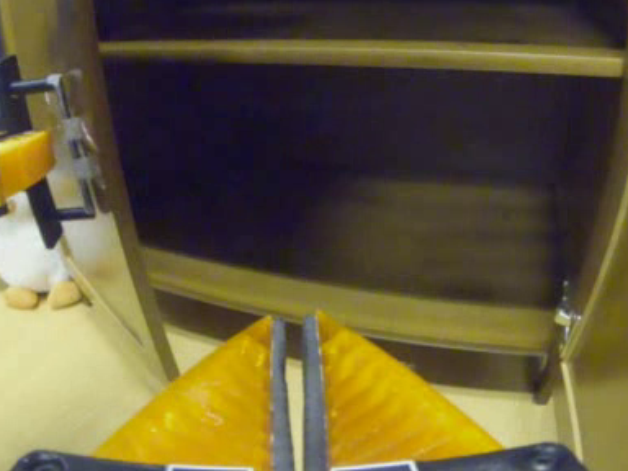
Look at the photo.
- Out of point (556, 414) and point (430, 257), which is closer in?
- point (556, 414)
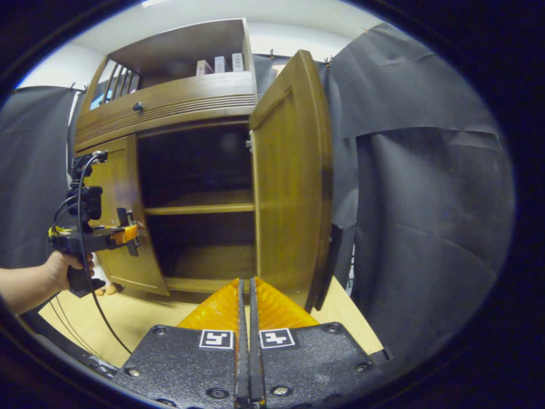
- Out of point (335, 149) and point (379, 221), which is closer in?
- point (379, 221)
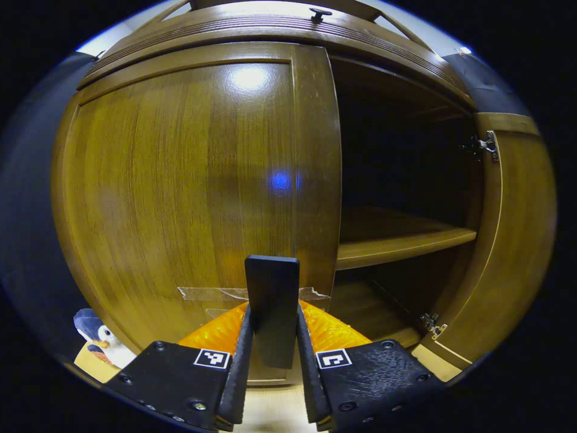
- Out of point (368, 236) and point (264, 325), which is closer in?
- point (264, 325)
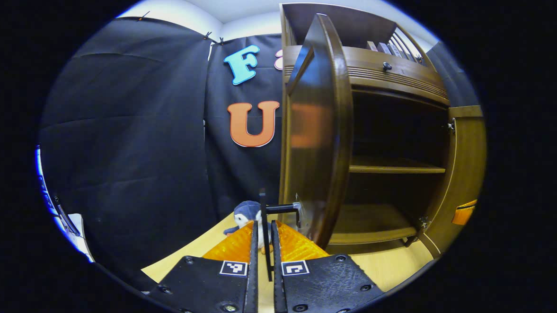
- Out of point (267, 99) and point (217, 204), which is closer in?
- point (267, 99)
